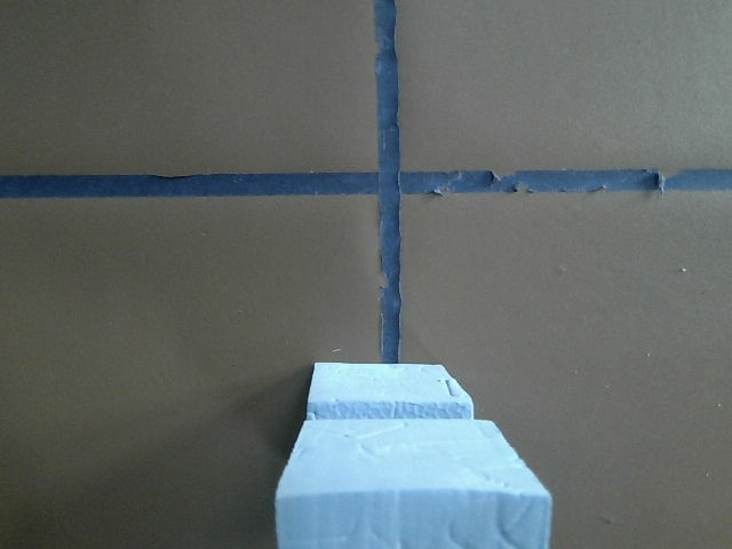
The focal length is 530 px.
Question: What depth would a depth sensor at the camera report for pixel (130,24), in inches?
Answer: 9.0 inches

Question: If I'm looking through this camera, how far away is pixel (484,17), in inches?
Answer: 9.3 inches

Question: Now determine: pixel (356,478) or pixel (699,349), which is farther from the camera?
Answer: Pixel (699,349)

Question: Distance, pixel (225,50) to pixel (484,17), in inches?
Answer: 4.5 inches

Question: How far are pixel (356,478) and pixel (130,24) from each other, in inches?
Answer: 8.3 inches

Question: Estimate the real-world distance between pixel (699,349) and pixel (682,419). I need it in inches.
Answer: 1.4 inches

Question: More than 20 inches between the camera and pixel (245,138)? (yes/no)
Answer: No

